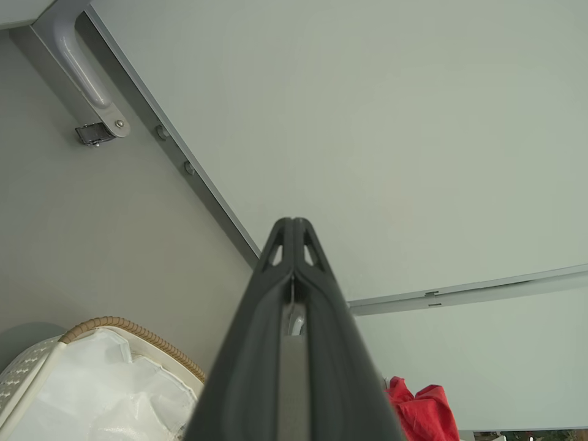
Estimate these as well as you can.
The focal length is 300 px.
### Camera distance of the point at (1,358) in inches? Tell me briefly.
Somewhere near 14 inches.

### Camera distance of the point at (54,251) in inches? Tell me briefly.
Somewhere near 17 inches.

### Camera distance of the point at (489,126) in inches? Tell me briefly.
Somewhere near 21 inches.

